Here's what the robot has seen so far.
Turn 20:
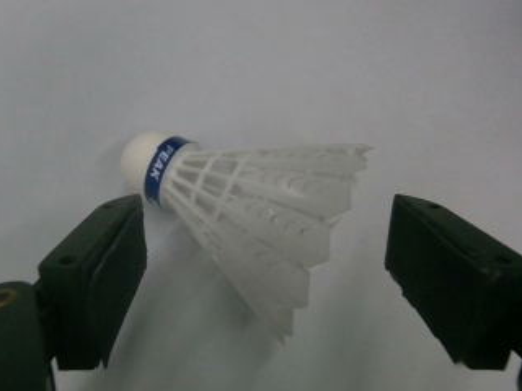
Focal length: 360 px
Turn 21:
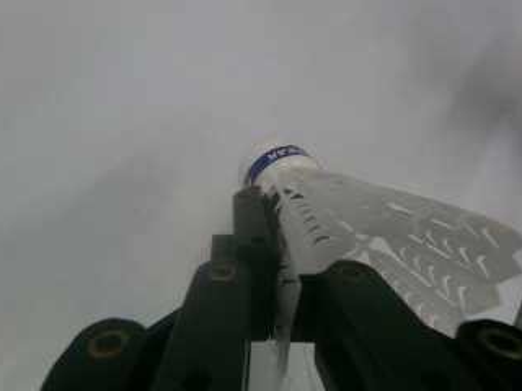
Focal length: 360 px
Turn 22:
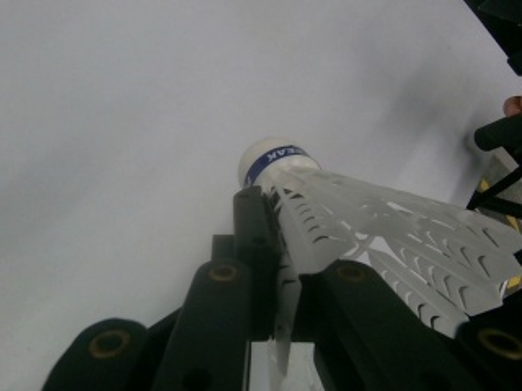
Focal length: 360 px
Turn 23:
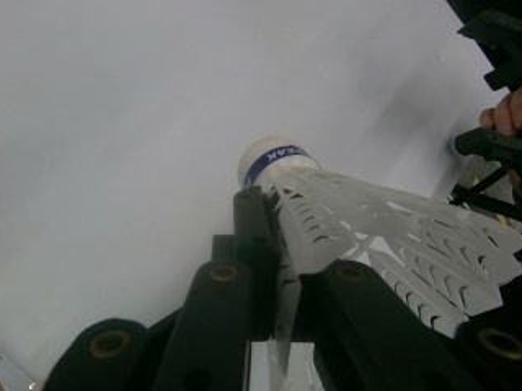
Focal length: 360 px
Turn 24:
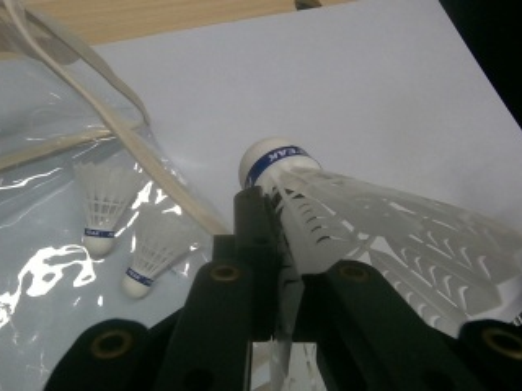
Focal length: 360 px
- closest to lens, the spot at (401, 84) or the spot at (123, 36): spot at (123, 36)
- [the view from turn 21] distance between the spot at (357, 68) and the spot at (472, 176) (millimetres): 113
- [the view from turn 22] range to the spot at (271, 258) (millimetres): 82
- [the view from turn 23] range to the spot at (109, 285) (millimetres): 219
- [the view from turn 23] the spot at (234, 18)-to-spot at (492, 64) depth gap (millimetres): 160
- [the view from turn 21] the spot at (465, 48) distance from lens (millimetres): 314
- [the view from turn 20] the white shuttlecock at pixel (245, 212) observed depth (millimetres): 101
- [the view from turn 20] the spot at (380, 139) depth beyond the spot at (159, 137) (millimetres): 48
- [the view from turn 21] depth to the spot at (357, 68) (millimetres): 255
